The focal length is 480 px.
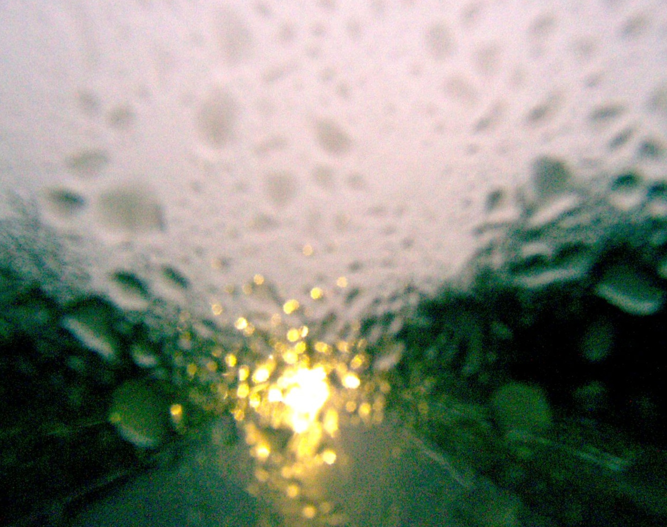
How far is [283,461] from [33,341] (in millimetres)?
18834

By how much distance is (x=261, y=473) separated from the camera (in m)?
7.49

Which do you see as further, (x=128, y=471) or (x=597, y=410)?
(x=597, y=410)

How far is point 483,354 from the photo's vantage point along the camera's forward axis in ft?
84.6

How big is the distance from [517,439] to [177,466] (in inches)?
299

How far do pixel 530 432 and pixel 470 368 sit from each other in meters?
18.8

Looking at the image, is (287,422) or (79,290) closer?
(287,422)

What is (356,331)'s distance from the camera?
63.8 meters

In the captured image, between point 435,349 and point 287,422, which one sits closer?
point 287,422

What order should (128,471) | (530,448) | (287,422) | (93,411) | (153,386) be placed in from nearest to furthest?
(128,471), (530,448), (287,422), (93,411), (153,386)

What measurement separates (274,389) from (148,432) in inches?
1004

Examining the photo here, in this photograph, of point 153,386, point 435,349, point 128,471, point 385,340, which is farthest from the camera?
point 385,340

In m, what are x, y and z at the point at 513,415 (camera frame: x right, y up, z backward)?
(6.58, -5.45, -16.95)

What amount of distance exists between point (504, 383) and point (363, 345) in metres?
39.9

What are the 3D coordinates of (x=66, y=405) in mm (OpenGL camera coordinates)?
(-12091, -6319, -21122)

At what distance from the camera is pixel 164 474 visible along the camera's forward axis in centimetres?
758

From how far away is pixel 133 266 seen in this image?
39.4 m

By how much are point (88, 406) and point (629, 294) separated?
2292 centimetres

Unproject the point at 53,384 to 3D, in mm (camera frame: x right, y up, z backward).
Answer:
(-14678, -6250, -24619)

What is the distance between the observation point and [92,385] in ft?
83.9

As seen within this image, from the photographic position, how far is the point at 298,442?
1070 centimetres

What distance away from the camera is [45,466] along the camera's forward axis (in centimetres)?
680

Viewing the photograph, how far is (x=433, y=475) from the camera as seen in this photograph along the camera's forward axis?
98cm
